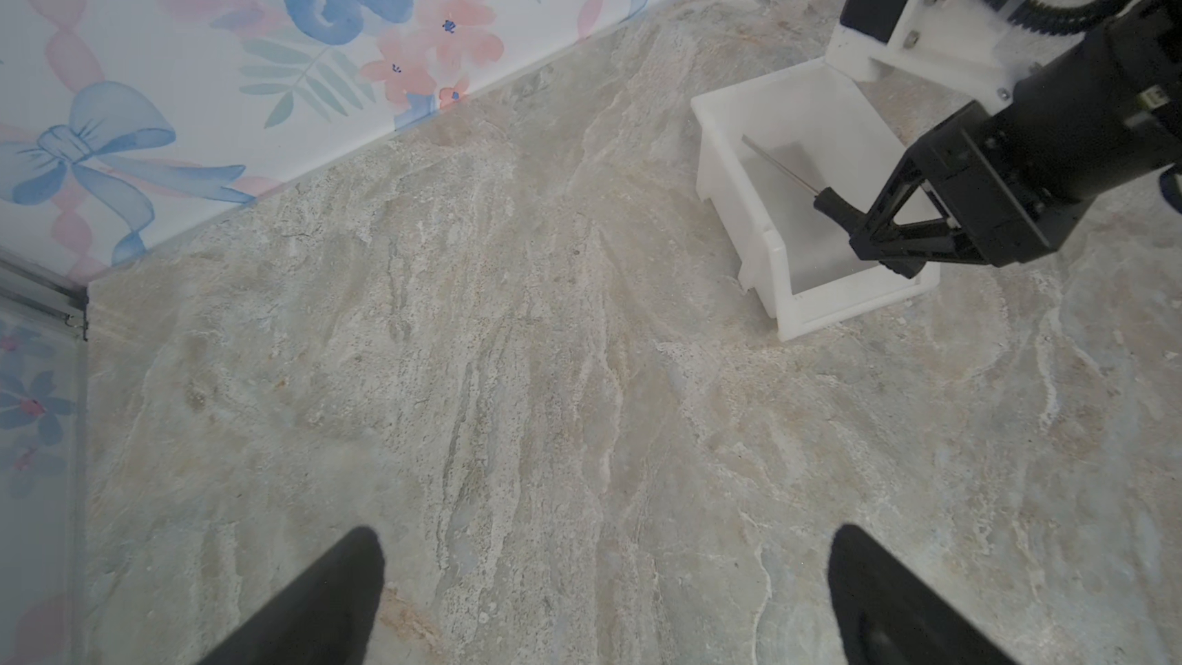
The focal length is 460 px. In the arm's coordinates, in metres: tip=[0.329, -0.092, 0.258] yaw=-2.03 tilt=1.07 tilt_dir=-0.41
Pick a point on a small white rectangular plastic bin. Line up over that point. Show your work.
Small white rectangular plastic bin: at (731, 176)
Where the gripper would land: (639, 586)
Error right in the image ≈ 0.075 m
Error up in the image ≈ 0.223 m
Image right, in the arm's axes = (cos(yaw), sin(yaw)) = (cos(-2.03), sin(-2.03)) = (-0.443, -0.896)
Image up, in the arm's axes = (-sin(yaw), cos(yaw)) = (0.896, -0.443)
Move = error right × image right + error up × image up = 0.075 × (-0.443, -0.896) + 0.223 × (0.896, -0.443) = (0.167, -0.166) m
Goal = tip + move = (0.329, -0.092) + (0.167, -0.166) = (0.496, -0.258) m
Length of the move = √(0.167² + (-0.166)²) = 0.235 m
Lined up to begin with (within 0.02 m)? 0.235 ≥ 0.02, so no
